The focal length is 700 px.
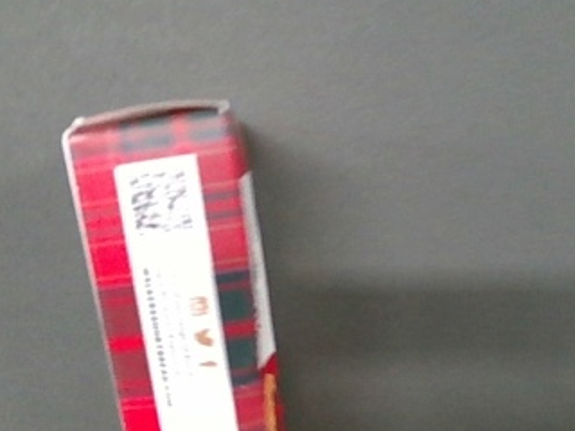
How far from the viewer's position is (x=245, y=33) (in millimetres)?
264

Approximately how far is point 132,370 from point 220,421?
2.6 cm

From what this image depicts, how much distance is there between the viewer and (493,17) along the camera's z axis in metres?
0.263

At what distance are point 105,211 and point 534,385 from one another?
0.625 feet

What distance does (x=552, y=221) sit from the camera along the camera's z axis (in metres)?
0.270

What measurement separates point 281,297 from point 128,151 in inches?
4.69

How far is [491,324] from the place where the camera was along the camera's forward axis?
0.274 m

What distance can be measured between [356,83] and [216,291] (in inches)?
4.78

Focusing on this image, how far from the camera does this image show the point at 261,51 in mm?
264

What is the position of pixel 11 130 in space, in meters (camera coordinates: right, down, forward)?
(-0.106, -0.032, 0.268)

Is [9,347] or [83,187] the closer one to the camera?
[83,187]

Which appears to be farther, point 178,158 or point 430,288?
point 430,288

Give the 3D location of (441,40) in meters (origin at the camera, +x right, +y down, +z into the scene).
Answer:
(0.055, -0.062, 0.264)

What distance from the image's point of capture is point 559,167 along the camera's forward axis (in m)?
0.268

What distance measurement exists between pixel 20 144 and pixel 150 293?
126mm

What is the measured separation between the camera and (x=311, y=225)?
0.270 m

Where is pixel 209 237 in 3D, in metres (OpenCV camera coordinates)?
(-0.019, 0.006, 0.173)

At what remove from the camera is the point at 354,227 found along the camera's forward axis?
0.270 m

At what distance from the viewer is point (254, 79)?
26.5 cm

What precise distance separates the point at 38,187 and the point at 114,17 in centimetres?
7.0

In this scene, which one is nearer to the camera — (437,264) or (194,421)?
(194,421)
